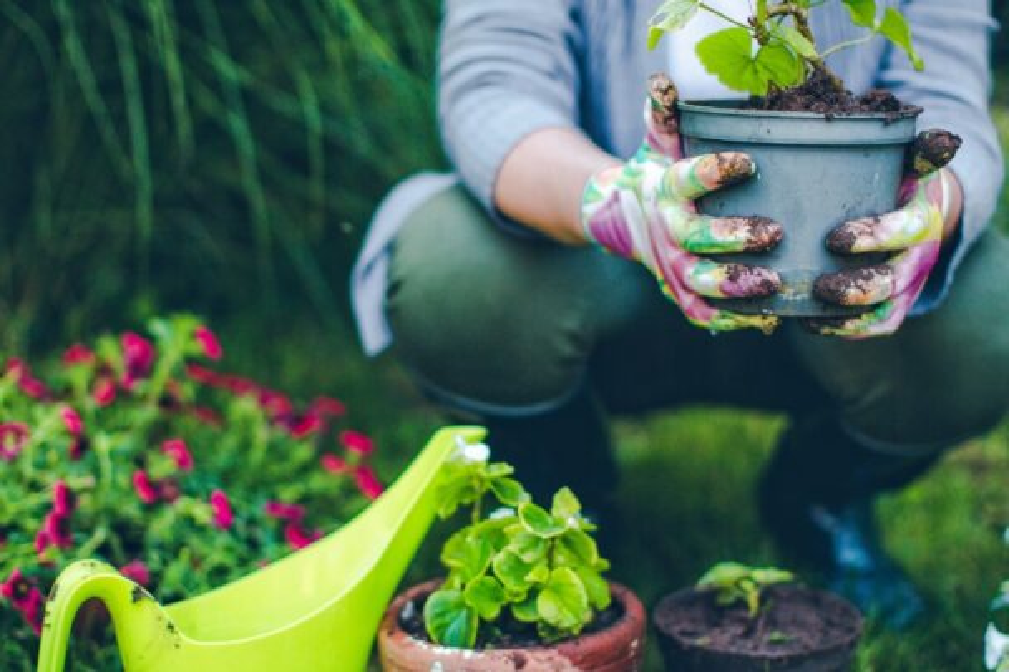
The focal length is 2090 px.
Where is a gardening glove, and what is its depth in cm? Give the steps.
Location: (676, 224)
Opposite edges: (649, 82), (765, 331)
Apparent size = √((765 − 649)² + (331 − 82)²) = 275 px
Physical size ≈ 16.4 cm
Distance from the camera = focal length × physical size / apparent size = 2090 × 16.4 / 275 = 124.6 cm
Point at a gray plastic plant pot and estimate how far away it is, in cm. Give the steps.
Location: (802, 186)
Opposite edges: (775, 112), (843, 314)
Apparent size = √((843 − 775)² + (314 − 112)²) = 213 px
Physical size ≈ 12.3 cm
Distance from the camera = focal length × physical size / apparent size = 2090 × 12.3 / 213 = 120.7 cm
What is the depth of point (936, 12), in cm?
149.2
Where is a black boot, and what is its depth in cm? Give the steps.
Location: (840, 515)
Opposite edges: (794, 427), (896, 628)
Apparent size = √((896 − 794)² + (628 − 427)²) = 225 px
Physical size ≈ 17.6 cm
Distance from the camera = focal length × physical size / apparent size = 2090 × 17.6 / 225 = 163.5 cm
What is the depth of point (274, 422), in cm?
174.2
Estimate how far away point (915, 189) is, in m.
1.25
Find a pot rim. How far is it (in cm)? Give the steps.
Location: (584, 639)
Opposite edges: (382, 619), (644, 619)
Apparent size = 644 − 382 = 262 px
Physical size ≈ 16.2 cm
Distance from the camera = focal length × physical size / apparent size = 2090 × 16.2 / 262 = 129.2 cm
